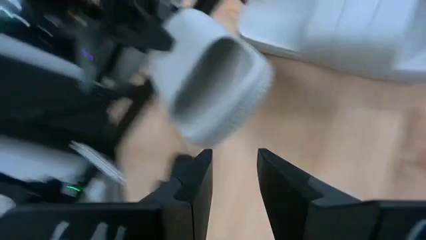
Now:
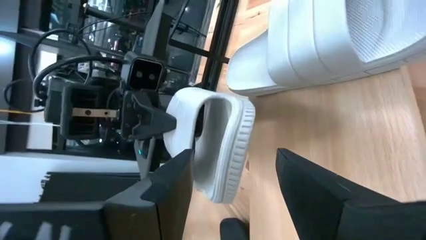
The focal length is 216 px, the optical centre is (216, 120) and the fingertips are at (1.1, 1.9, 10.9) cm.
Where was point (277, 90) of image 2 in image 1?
[287, 55]
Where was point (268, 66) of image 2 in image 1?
[306, 31]
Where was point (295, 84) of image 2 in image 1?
[314, 58]
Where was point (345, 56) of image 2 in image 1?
[383, 56]
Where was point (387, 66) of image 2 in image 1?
[405, 79]
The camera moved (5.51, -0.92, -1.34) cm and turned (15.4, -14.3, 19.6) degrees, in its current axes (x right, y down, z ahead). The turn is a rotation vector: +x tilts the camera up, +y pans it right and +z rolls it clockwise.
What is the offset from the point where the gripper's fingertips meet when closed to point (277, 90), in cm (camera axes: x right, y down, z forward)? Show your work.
Match in image 1: (287, 55)
Lens distortion: small
Without the rotation = (287, 55) rotated by (-15.4, 14.3, -19.6) degrees = (327, 80)
Disparity in x = 327 - 277 = 50 px
Pixels from centre = 327 - 216 = 111 px
Depth = (focal length · move right - pixels from centre · move ahead) / disparity = (216 · 5.51 - 111 · (-1.34)) / 50 = (1190.16 - (-148.74)) / 50 = 1338.9 / 50 = 26.8 cm
Right of the camera = (x - centre x) · depth / focal length = (277 - 216) · 26.8 / 216 = 7.6 cm
Down from the camera = (y - centre y) · depth / focal length = (90 - 120) · 26.8 / 216 = -3.7 cm
From the fingertips = (right, down, depth) - fingertips = (7.6, -3.7, 26.8) - (1.1, 1.9, 10.9) = (6.5, -5.6, 15.9) cm
Between the fingers? no
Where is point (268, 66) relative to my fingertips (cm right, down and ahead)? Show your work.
Match in image 1: (306, 31)
Lens distortion: small
Without the rotation = (306, 31) rotated by (-15.4, 14.3, -19.6) degrees = (336, 52)
Disparity in x = 336 - 268 = 68 px
Pixels from centre = 336 - 216 = 120 px
Depth = (focal length · move right - pixels from centre · move ahead) / disparity = (216 · 5.51 - 120 · (-1.34)) / 68 = (1190.16 - (-160.8)) / 68 = 1350.96 / 68 = 19.9 cm
Right of the camera = (x - centre x) · depth / focal length = (268 - 216) · 19.9 / 216 = 4.8 cm
Down from the camera = (y - centre y) · depth / focal length = (66 - 120) · 19.9 / 216 = -5.0 cm
From the fingertips = (right, down, depth) - fingertips = (4.8, -5.0, 19.9) - (1.1, 1.9, 10.9) = (3.7, -6.9, 9.0) cm
Between the fingers? no
